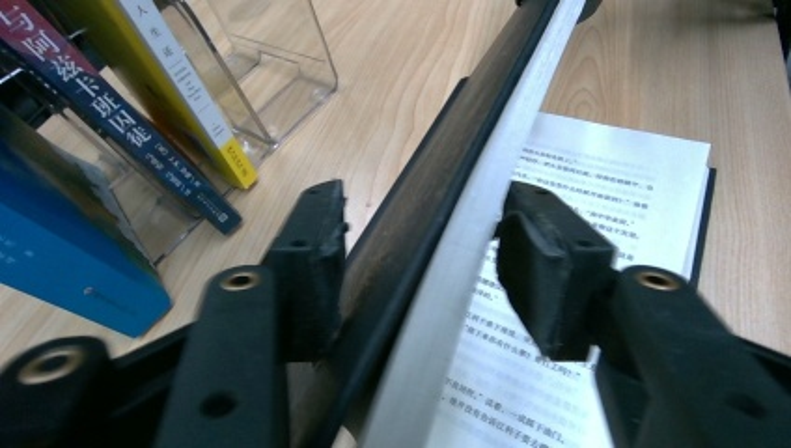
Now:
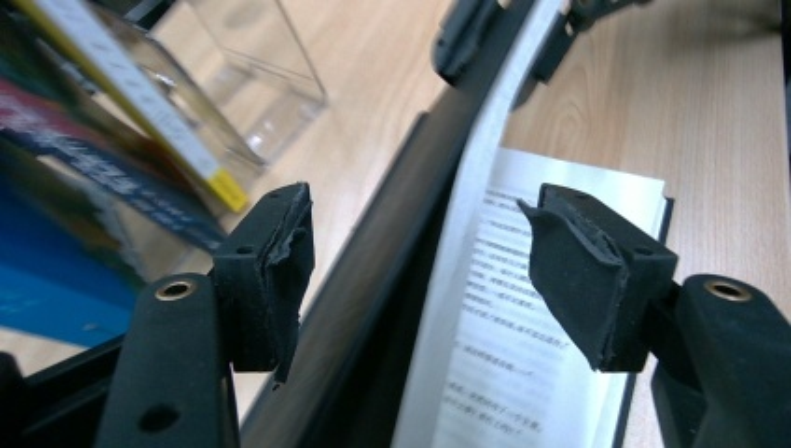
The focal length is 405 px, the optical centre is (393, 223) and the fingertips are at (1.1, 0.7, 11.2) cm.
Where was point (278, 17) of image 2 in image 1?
out of view
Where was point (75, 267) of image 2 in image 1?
[75, 228]
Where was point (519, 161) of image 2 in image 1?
[554, 125]
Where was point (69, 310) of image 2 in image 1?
[68, 271]
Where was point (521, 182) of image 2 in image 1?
[557, 143]
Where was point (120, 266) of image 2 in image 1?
[120, 238]
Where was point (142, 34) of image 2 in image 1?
out of view
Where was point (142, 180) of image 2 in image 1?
[156, 137]
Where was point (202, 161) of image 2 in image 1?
[216, 128]
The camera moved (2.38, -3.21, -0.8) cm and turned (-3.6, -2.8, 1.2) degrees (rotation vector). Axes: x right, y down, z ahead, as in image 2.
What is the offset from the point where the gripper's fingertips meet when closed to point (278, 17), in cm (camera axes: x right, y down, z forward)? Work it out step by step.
In image 1: out of view, so can't triangulate
Depth: about 29.6 cm
Right of the camera = (x - centre x) * depth / focal length = (278 - 393) * 29.6 / 405 = -8.4 cm
Down from the camera = (y - centre y) * depth / focal length = (17 - 223) * 29.6 / 405 = -15.1 cm
From the fingertips = (right, down, depth) - fingertips = (-8.4, -15.1, 29.6) - (1.1, 0.7, 11.2) = (-9.5, -15.8, 18.4) cm
Between the fingers? no
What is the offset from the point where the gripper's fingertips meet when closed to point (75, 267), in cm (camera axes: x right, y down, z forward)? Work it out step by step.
In image 1: (75, 228)
Lens distortion: small
With the camera's turn undone = (75, 228) rotated by (3.6, 2.8, -1.2) degrees = (106, 209)
Shift in y = 209 - 267 = -58 px
Pixels from centre = 209 - 223 = -14 px
Depth = (focal length * move down - pixels from centre * move ahead) / shift = (405 * (-3.21) - (-14) * (-0.8)) / (-58) = (-1300.05 - 11.2) / (-58) = -1311.25 / (-58) = 22.6 cm
Right of the camera: about -18.0 cm
Down from the camera: about 2.5 cm
From the fingertips = (right, down, depth) - fingertips = (-18.0, 2.5, 22.6) - (1.1, 0.7, 11.2) = (-19.1, 1.8, 11.4) cm
Between the fingers? no
